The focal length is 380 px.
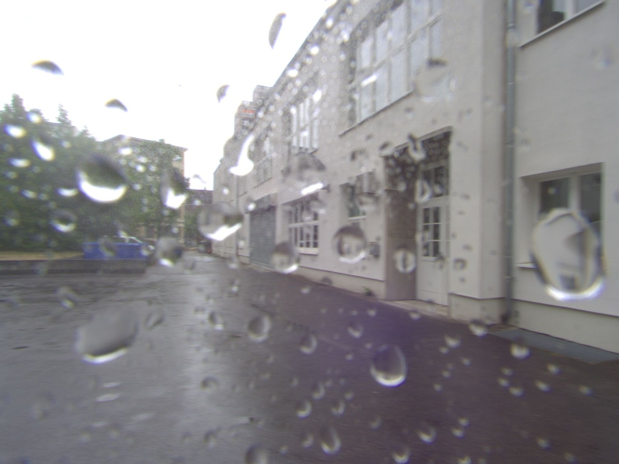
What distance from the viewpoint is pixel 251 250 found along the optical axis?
81.3 feet

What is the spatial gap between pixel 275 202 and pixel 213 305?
1020 cm

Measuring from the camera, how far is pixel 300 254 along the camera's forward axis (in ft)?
51.1

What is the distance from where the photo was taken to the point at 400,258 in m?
9.45

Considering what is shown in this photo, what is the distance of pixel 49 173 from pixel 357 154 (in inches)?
826

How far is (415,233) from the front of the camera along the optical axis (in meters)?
9.53

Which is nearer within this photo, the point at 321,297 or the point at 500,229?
the point at 500,229

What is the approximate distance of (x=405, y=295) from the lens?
9.45 metres

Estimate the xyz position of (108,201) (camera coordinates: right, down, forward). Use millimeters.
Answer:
(-12617, -1845, 24425)

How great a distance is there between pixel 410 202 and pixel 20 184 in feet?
76.5

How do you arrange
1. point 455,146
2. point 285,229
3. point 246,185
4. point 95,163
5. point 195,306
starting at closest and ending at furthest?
point 455,146, point 195,306, point 285,229, point 95,163, point 246,185

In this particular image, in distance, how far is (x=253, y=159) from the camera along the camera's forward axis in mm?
24424

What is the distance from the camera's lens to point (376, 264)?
386 inches

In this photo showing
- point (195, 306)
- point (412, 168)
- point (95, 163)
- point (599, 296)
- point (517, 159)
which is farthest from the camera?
point (95, 163)

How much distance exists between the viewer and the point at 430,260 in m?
9.12

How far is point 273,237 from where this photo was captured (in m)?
19.6

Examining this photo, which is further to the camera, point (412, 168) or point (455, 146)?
point (412, 168)

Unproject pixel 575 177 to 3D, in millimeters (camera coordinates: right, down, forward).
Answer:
(4205, -829, 5967)

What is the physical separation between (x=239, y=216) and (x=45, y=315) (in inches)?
843

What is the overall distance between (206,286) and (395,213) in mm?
6641

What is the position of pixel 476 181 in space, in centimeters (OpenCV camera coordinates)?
(293, -86, 665)

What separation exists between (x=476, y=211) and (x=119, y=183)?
23386 mm
